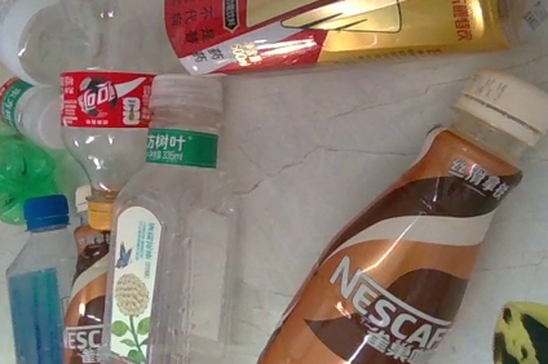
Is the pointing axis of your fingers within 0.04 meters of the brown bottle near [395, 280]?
Nope
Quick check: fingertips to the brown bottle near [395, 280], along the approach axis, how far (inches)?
Around 2.9 inches
